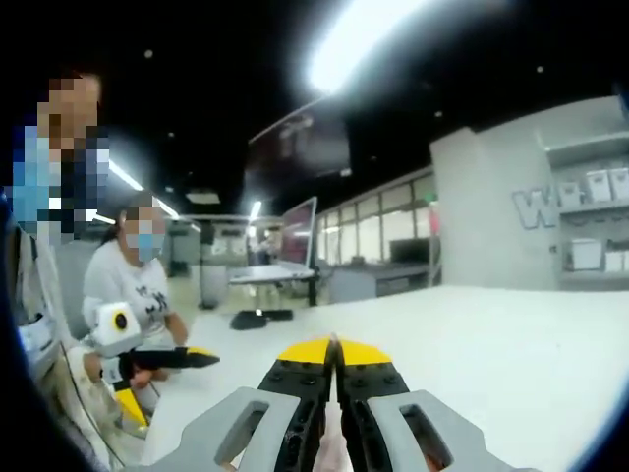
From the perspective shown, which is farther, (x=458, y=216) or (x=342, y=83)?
(x=458, y=216)

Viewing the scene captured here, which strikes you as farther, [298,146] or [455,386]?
[298,146]

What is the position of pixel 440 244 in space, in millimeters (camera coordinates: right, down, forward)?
(1503, 13, 2497)

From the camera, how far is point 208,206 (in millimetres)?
4475

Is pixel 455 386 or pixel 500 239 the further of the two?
pixel 500 239

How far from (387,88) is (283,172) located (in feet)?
6.742

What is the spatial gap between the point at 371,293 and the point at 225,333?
1983mm

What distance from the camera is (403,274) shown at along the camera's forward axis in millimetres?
2461

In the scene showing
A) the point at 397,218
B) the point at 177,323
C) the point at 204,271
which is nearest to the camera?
the point at 177,323

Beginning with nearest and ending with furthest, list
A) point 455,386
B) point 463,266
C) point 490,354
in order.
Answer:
point 455,386 < point 490,354 < point 463,266

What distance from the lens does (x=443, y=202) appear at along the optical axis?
2.473m

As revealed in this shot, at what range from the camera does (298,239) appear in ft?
2.463

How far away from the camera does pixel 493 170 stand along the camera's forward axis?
178.5cm

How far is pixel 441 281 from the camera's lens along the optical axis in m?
2.444

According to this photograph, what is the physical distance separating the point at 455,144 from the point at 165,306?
10.727 feet

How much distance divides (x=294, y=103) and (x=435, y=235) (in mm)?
2495

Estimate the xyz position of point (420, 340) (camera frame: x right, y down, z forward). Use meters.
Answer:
(0.205, 0.216, 0.395)

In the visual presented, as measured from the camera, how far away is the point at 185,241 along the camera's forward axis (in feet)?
13.261

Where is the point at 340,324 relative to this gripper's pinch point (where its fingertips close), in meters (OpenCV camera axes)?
(0.023, 0.170, 0.417)

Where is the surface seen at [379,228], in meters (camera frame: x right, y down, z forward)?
(1.101, -0.314, 4.335)

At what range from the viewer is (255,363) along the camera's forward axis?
12.35 inches

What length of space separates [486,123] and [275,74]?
8.442ft

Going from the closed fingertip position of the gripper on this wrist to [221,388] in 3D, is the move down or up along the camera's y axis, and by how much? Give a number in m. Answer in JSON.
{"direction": "down", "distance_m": 0.155}

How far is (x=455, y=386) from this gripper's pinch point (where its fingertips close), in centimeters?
24.0

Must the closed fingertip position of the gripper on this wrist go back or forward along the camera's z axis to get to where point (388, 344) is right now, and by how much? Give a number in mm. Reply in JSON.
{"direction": "forward", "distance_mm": 269}

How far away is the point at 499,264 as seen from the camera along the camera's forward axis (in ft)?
5.747
